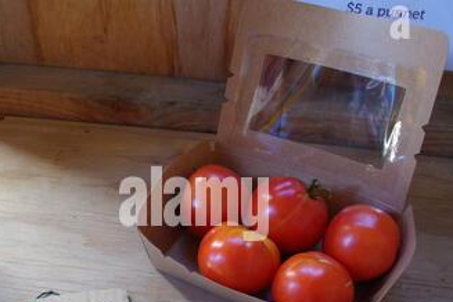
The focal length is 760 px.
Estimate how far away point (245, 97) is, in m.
0.663
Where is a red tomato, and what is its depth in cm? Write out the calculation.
Position in the image: (313, 286)
Endpoints: (274, 277), (353, 295)
Span in pixels = √((353 − 274)² + (295 − 277)²) = 81 px
Physical span ≈ 6.0 cm
Depth = focal length × physical span / span in pixels = 760 × 6.0 / 81 = 56.3 cm
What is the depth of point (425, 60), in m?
0.588
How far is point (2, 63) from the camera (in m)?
0.834
